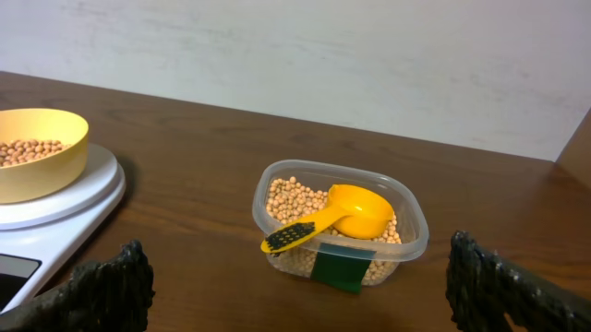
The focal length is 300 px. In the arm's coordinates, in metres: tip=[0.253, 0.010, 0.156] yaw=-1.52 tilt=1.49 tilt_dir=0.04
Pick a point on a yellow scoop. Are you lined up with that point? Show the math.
Yellow scoop: pixel (357, 208)
Where the gripper would land if lowered straight down: below the picture
Gap right in the picture: about 0.075 m
Gap up in the picture: about 0.165 m
Picture right, in the arm's axes = (cos(yaw), sin(yaw)) = (cos(-1.52), sin(-1.52)) = (0.051, -0.999)
Picture up, in the arm's axes = (-sin(yaw), cos(yaw)) = (0.999, 0.051)
Move = gap right * picture right + gap up * picture up = 0.075 * (0.051, -0.999) + 0.165 * (0.999, 0.051) = (0.169, -0.067) m
Goal = tip + move = (0.253, 0.010) + (0.169, -0.067) = (0.422, -0.057) m
Distance to move = sqrt(0.169^2 + (-0.067)^2) = 0.182 m
Lined up (within 0.02 m)? 0.182 >= 0.02, so no
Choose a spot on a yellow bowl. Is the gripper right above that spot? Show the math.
Yellow bowl: pixel (33, 179)
Where the gripper would land if lowered straight down: below the picture
Gap right in the picture: about -0.209 m
Gap up in the picture: about 0.145 m
Picture right, in the arm's axes = (cos(yaw), sin(yaw)) = (cos(-1.52), sin(-1.52)) = (0.051, -0.999)
Picture up, in the arm's axes = (-sin(yaw), cos(yaw)) = (0.999, 0.051)
Move = gap right * picture right + gap up * picture up = -0.209 * (0.051, -0.999) + 0.145 * (0.999, 0.051) = (0.134, 0.216) m
Goal = tip + move = (0.253, 0.010) + (0.134, 0.216) = (0.387, 0.226) m
Distance to move = sqrt(0.134^2 + 0.216^2) = 0.254 m
Lined up (within 0.02 m)? 0.254 >= 0.02, so no
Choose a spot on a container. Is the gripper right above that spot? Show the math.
Container: pixel (319, 175)
Where the gripper would land if lowered straight down: below the picture
Gap right in the picture: about 0.041 m
Gap up in the picture: about 0.219 m
Picture right, in the arm's axes = (cos(yaw), sin(yaw)) = (cos(-1.52), sin(-1.52)) = (0.051, -0.999)
Picture up, in the arm's axes = (-sin(yaw), cos(yaw)) = (0.999, 0.051)
Move = gap right * picture right + gap up * picture up = 0.041 * (0.051, -0.999) + 0.219 * (0.999, 0.051) = (0.221, -0.030) m
Goal = tip + move = (0.253, 0.010) + (0.221, -0.030) = (0.474, -0.020) m
Distance to move = sqrt(0.221^2 + (-0.030)^2) = 0.223 m
Lined up (within 0.02 m)? 0.223 >= 0.02, so no
